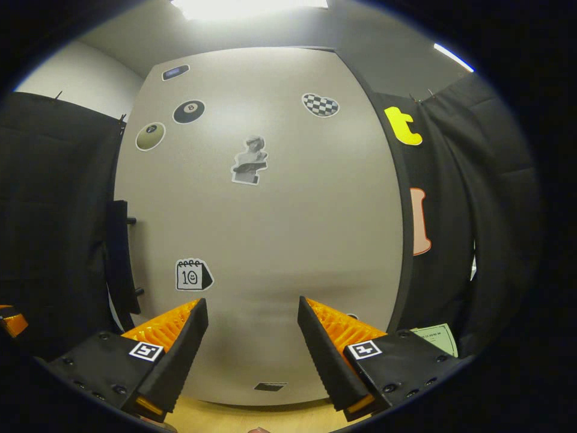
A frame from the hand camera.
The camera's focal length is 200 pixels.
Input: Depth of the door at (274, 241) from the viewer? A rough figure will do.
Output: Around 178 mm.
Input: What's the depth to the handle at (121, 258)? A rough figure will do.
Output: Around 136 mm.
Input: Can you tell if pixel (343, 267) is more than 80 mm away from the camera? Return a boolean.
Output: True
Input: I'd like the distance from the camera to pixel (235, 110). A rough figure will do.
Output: Around 179 mm.
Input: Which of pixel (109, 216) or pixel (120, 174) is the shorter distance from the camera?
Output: Pixel (109, 216).
